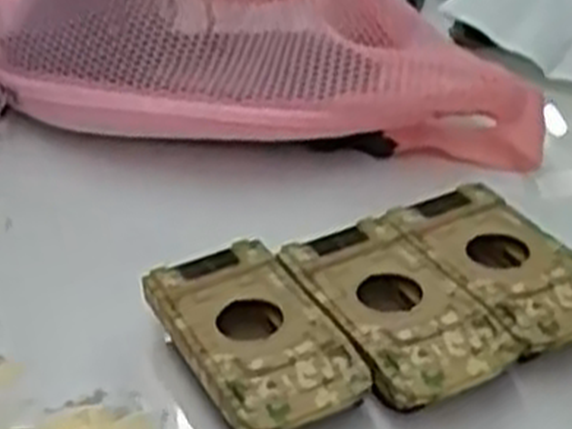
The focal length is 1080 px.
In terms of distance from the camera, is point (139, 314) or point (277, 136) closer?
point (139, 314)

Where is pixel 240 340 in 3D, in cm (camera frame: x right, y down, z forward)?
(-1.6, 4.4, 38.1)

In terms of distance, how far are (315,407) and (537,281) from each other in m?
0.102

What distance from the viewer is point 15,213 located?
0.497m

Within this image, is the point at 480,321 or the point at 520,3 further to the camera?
the point at 520,3

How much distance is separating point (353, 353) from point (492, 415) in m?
0.052

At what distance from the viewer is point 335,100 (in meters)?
0.502

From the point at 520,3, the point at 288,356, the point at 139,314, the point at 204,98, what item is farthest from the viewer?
the point at 520,3

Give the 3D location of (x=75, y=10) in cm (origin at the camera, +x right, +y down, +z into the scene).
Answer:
(-10.8, -10.4, 55.6)

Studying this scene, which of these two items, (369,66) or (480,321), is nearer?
(480,321)

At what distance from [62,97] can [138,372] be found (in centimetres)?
18.3

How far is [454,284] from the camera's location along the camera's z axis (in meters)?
0.404

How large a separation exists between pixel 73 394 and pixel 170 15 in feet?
0.735

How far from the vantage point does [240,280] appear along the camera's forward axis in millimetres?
413

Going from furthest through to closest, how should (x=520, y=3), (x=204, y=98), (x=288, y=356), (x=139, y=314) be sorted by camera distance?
(x=520, y=3), (x=204, y=98), (x=139, y=314), (x=288, y=356)

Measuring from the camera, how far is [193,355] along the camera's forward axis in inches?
15.03

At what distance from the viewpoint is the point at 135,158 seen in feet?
1.703

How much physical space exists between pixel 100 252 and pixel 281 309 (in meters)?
0.103

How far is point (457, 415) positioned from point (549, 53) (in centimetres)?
28.0

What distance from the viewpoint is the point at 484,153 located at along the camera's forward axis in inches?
20.47

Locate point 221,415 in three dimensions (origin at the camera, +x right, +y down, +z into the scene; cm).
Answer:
(-2.2, 6.7, 36.2)

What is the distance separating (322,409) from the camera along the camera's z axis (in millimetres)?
360

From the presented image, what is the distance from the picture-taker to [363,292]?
1.337 feet
